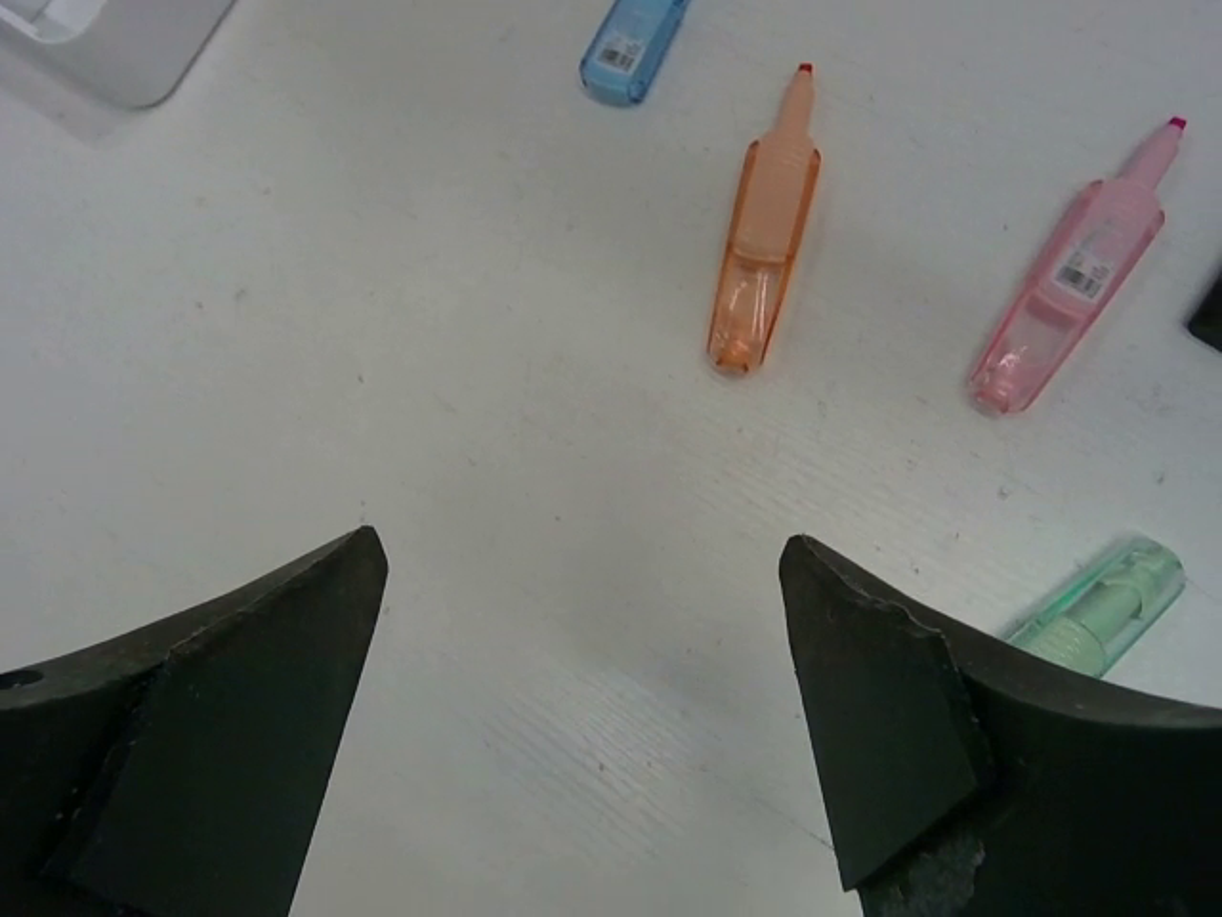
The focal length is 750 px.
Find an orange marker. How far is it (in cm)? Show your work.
Pixel: (778, 180)
Edge pixels: (733, 371), (805, 64)
Size in pixels = sqrt((805 - 733)^2 + (371 - 64)^2) = 315 px
True size ≈ 11.7 cm
Depth = focal length * true size / size in pixels = 750 * 11.7 / 315 = 27.9 cm
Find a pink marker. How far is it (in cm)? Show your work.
Pixel: (1110, 228)
Edge pixels: (983, 408), (1183, 119)
Size in pixels = sqrt((1183 - 983)^2 + (408 - 119)^2) = 351 px
True size ≈ 11.7 cm
Depth = focal length * true size / size in pixels = 750 * 11.7 / 351 = 25.0 cm
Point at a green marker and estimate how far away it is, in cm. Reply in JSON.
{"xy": [1089, 625], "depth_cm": 22.3}
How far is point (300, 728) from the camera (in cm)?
11.3
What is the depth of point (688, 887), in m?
0.244
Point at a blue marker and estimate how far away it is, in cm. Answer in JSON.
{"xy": [621, 62], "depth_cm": 27.6}
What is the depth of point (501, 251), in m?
0.288
